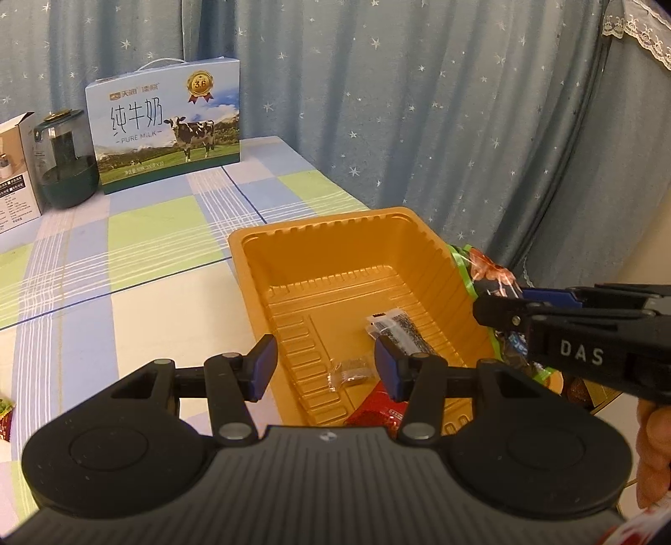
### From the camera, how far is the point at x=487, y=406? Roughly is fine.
roughly 7 cm

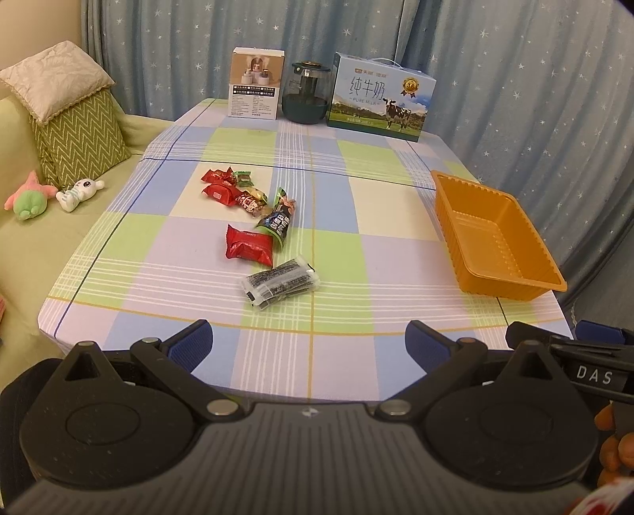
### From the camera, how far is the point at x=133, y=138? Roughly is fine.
roughly 113 cm

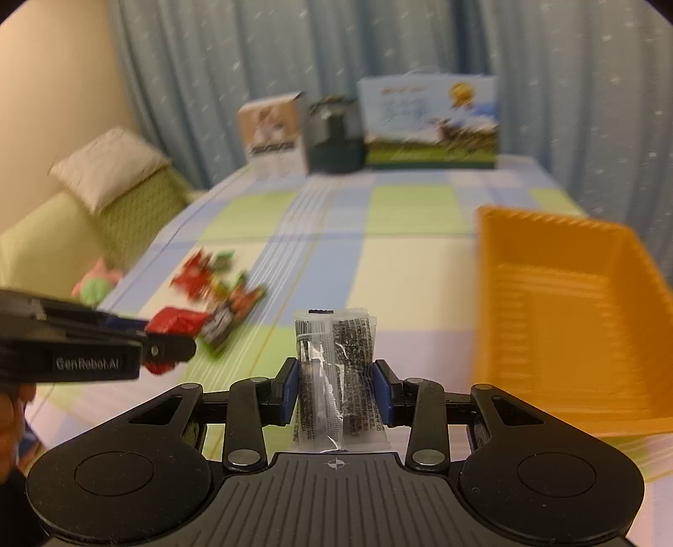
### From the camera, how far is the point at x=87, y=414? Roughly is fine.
roughly 26 cm

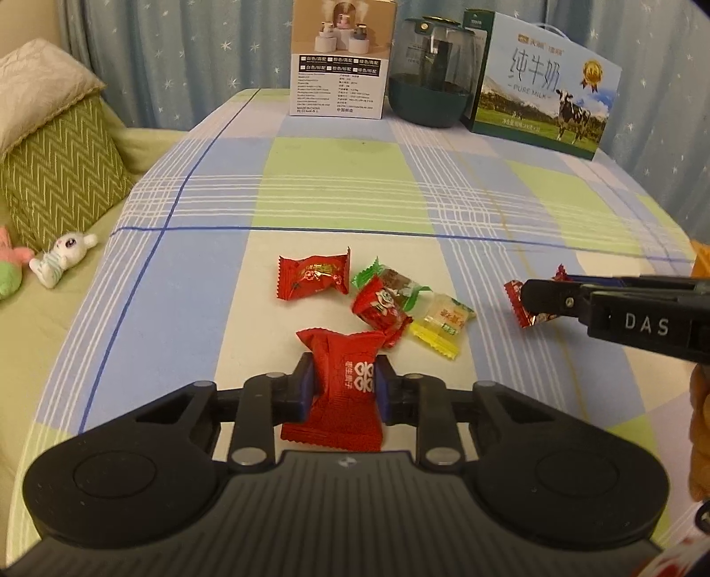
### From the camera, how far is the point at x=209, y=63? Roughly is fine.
roughly 76 cm

